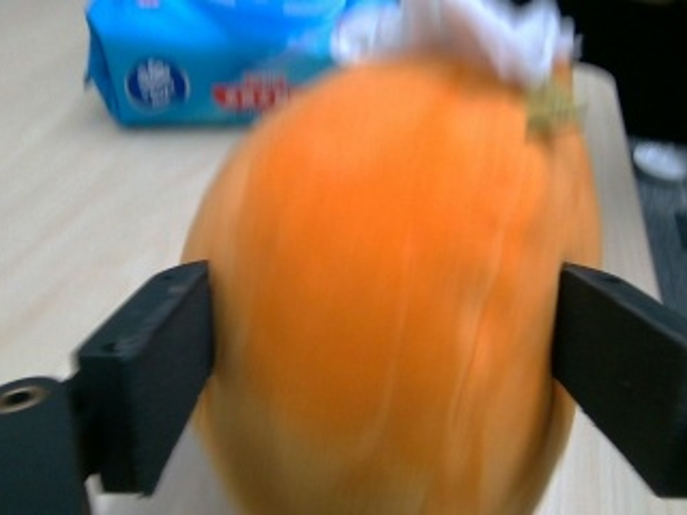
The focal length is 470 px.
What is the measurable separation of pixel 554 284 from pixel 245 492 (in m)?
0.072

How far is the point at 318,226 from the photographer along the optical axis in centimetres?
8.0

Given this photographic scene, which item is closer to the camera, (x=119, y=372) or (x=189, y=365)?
(x=119, y=372)

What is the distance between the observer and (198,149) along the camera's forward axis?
0.280m

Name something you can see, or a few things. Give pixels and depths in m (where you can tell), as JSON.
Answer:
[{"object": "orange gourd-like fruit", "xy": [389, 269], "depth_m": 0.076}, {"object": "crumpled white wipe", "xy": [464, 26]}]

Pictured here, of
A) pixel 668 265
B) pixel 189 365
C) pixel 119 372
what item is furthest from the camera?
pixel 668 265

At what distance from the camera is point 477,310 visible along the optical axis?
0.255 ft

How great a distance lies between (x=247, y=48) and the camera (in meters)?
0.261

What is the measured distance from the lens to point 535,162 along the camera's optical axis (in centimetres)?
8.9

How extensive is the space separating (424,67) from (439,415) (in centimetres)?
8.4

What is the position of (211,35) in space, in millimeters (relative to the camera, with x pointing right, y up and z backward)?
(-74, 124, -258)

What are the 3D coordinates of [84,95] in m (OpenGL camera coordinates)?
(-0.179, 0.112, -0.319)

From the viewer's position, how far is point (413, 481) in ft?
0.249

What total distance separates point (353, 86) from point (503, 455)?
0.246 feet

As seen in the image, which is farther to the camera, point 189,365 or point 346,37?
point 346,37

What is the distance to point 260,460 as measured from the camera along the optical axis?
8.5 centimetres

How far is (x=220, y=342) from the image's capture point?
91mm
